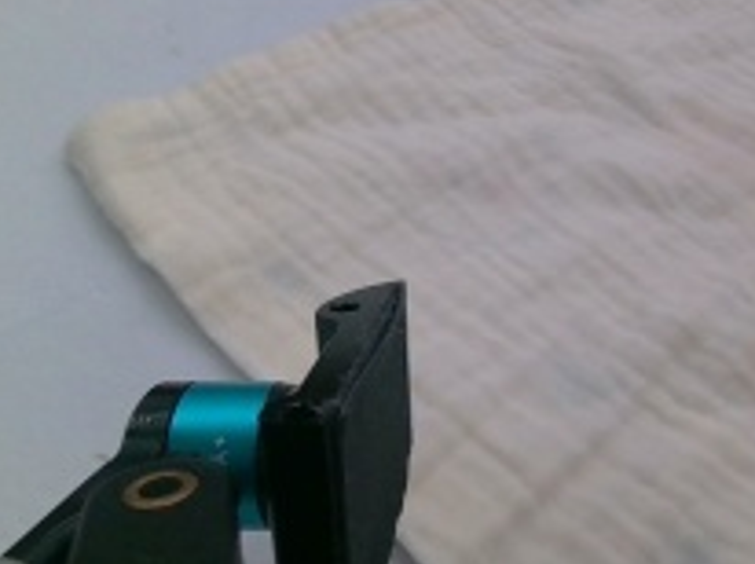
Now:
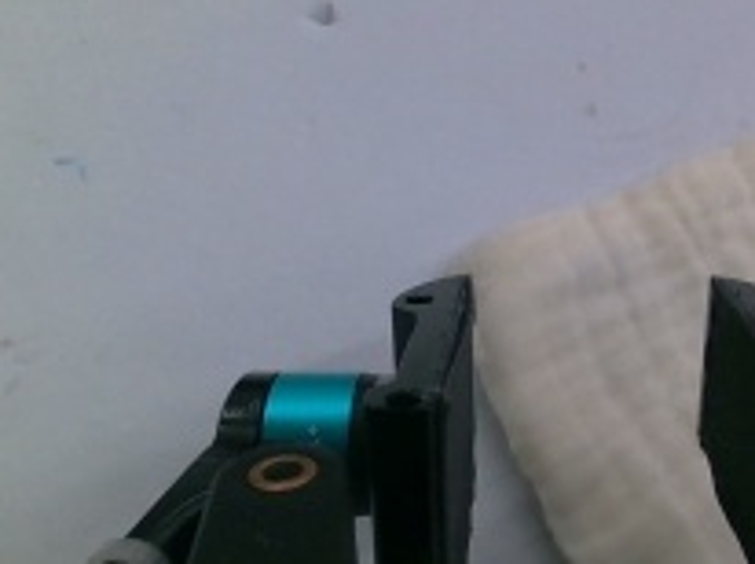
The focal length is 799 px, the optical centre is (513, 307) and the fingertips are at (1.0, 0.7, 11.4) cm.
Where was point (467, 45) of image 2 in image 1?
[85, 27]
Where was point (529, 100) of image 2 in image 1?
[126, 47]
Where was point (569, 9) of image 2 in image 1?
out of view
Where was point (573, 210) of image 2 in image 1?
[151, 96]
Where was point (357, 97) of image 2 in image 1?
[5, 68]
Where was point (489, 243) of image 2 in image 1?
[88, 118]
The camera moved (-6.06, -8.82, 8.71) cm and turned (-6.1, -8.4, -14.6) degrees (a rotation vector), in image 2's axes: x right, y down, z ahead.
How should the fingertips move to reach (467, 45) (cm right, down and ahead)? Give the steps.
Same point in image 1: (85, 27)
Lens distortion: small
With the camera's turn undone = (85, 27) rotated by (6.1, 8.4, 14.6) degrees = (300, -137)
Disparity in y = -137 - 45 = -182 px
Pixels from centre = -137 - 307 = -444 px
Depth = (focal length × move down - pixels from centre × move ahead) / disparity = (799 × (-8.82) - (-444) × 8.71) / (-182) = (-7047.18 - (-3867.24)) / (-182) = -3179.94 / (-182) = 17.5 cm
Right of the camera = (x - centre x) × depth / focal length = (467 - 513) × 17.5 / 799 = -1.0 cm
Down from the camera = (y - centre y) × depth / focal length = (45 - 307) × 17.5 / 799 = -5.7 cm
Offset = (right, down, depth) - fingertips = (-1.0, -5.7, 17.5) - (1.0, 0.7, 11.4) = (-2.0, -6.4, 6.1) cm
Between the fingers? no
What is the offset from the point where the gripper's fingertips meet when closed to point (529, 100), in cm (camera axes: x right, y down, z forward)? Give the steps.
Same point in image 1: (126, 47)
Lens distortion: small
With the camera's turn undone = (126, 47) rotated by (6.1, 8.4, 14.6) degrees = (333, -109)
Disparity in y = -109 - 100 = -209 px
Pixels from centre = -109 - 307 = -416 px
Depth = (focal length × move down - pixels from centre × move ahead) / disparity = (799 × (-8.82) - (-416) × 8.71) / (-209) = (-7047.18 - (-3623.36)) / (-209) = -3423.82 / (-209) = 16.4 cm
Right of the camera = (x - centre x) × depth / focal length = (529 - 513) × 16.4 / 799 = 0.3 cm
Down from the camera = (y - centre y) × depth / focal length = (100 - 307) × 16.4 / 799 = -4.2 cm
Offset = (right, down, depth) - fingertips = (0.3, -4.2, 16.4) - (1.0, 0.7, 11.4) = (-0.7, -4.9, 5.0) cm
Between the fingers? no
